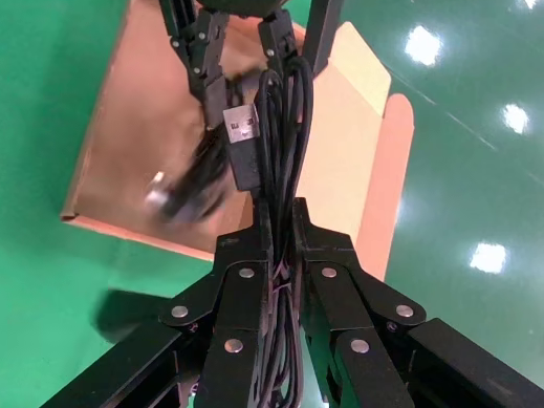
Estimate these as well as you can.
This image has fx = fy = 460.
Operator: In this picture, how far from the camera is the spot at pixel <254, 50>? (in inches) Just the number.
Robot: 18.3
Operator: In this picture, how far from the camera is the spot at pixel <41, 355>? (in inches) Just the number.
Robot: 13.8
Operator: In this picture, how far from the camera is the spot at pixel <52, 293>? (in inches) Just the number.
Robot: 14.0
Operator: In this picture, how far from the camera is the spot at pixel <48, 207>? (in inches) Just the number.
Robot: 14.0
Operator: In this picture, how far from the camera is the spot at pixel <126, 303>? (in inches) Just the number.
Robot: 15.3
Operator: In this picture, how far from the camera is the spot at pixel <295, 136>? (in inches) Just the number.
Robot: 5.8
